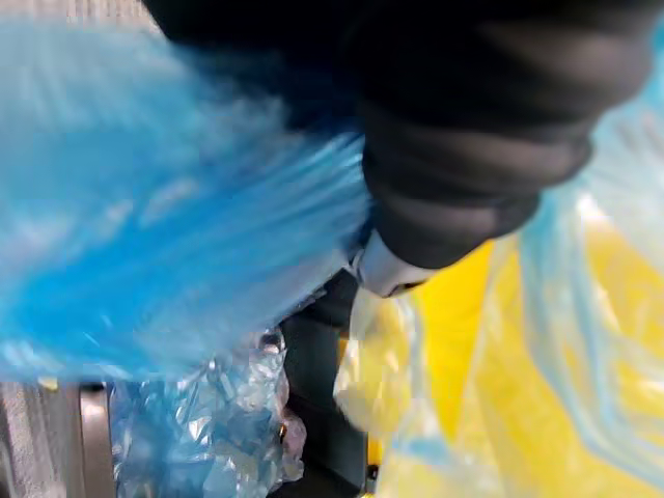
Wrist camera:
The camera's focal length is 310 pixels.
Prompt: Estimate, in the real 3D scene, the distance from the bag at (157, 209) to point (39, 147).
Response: 3.4 centimeters

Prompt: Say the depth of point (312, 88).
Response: 8.8 centimeters

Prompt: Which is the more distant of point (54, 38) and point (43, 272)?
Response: point (43, 272)

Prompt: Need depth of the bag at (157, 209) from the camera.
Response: 11.4 centimeters

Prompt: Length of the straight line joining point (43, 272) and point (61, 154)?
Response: 5.4 centimeters

